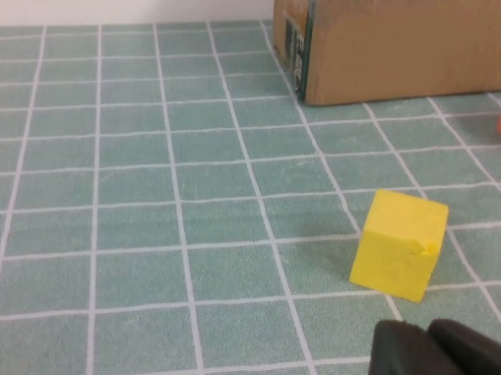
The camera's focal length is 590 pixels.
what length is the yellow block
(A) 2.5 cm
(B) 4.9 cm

(B)

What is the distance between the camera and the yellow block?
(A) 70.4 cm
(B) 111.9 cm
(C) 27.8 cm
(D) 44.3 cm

(C)

